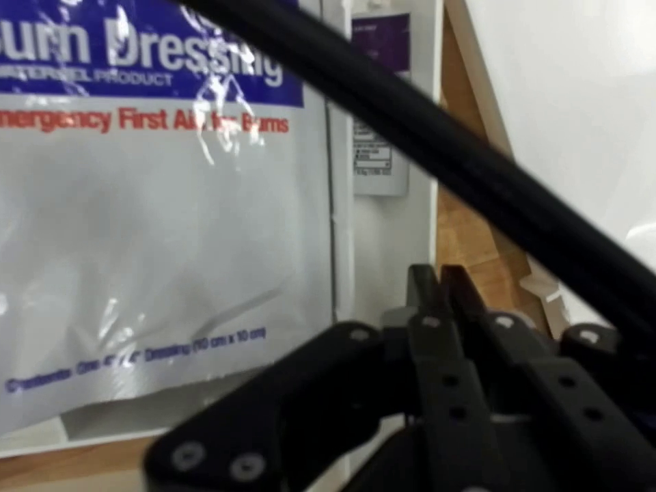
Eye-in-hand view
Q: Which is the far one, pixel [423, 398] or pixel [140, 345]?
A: Pixel [140, 345]
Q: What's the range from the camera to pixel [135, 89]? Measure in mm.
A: About 148 mm
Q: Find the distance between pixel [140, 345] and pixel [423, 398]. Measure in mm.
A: About 105 mm
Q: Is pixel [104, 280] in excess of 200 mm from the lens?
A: No
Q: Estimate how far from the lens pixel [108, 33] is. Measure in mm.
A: About 143 mm
